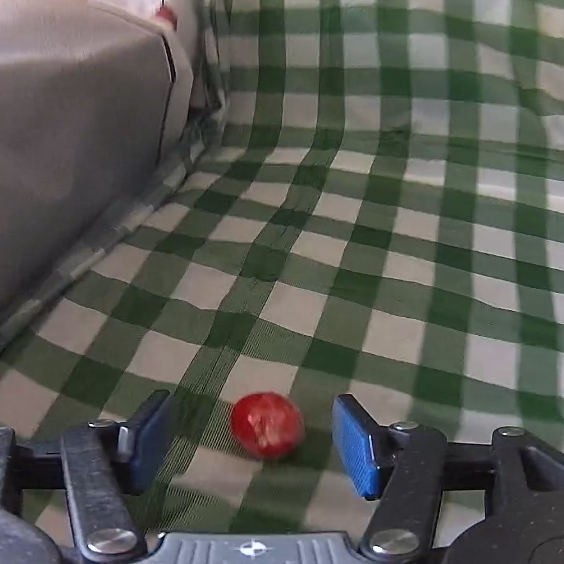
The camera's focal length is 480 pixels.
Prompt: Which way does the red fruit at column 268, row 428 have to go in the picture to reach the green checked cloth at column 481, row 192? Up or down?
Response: up

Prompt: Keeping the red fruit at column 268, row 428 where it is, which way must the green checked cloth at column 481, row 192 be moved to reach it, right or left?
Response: left

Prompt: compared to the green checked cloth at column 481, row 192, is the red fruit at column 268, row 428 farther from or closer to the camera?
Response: closer

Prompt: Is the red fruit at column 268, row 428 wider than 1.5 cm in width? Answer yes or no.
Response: Yes

